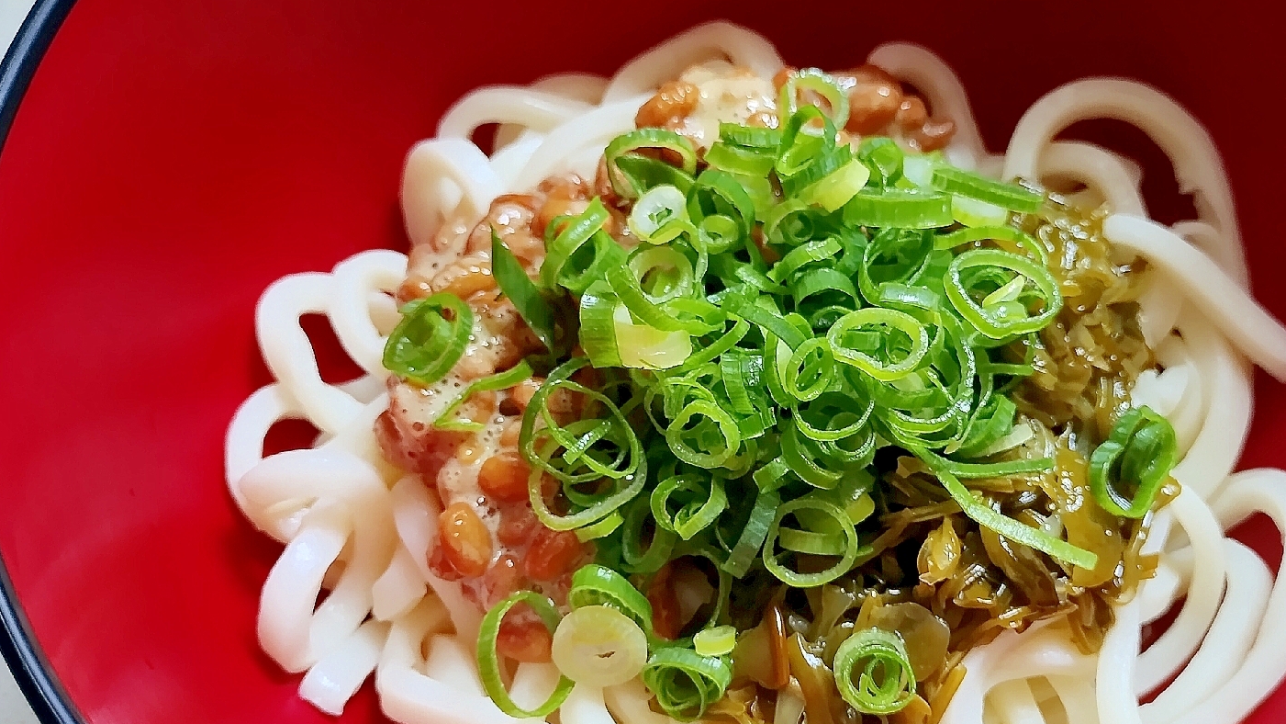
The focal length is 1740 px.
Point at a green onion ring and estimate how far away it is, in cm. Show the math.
Position in the image: (493, 655)
Edge pixels: (509, 596), (520, 716)
Apparent size = sqrt((520 - 509)^2 + (716 - 596)^2) = 121 px
Physical size: about 1.4 cm
Depth = focal length * physical size / apparent size = 1740 * 1.4 / 121 = 20.1 cm
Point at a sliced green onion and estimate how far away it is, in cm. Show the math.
Position in the image: (1005, 521)
Edge pixels: (911, 447), (1090, 569)
Apparent size = sqrt((1090 - 911)^2 + (569 - 447)^2) = 217 px
Physical size: about 2.6 cm
Depth = focal length * physical size / apparent size = 1740 * 2.6 / 217 = 20.8 cm
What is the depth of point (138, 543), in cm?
21.2
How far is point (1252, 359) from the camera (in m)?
0.23
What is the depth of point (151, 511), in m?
0.22
